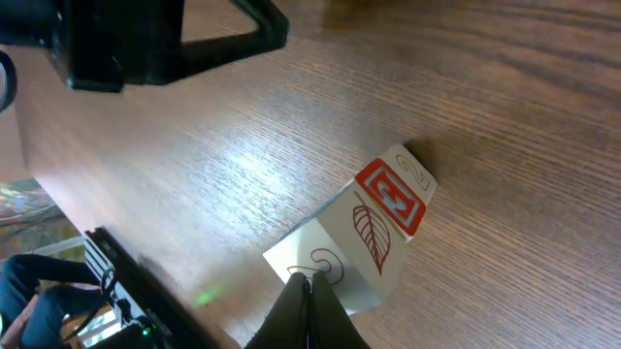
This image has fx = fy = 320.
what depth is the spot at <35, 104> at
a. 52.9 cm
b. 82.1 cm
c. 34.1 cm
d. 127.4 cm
a

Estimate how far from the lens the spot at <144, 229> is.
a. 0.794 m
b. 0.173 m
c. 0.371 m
c

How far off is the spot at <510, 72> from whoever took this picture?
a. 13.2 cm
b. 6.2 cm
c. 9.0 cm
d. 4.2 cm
a

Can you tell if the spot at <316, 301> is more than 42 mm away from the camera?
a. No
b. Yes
b

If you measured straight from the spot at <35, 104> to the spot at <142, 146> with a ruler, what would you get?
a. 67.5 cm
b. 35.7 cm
b

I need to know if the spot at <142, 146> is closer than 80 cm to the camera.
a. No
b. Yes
b

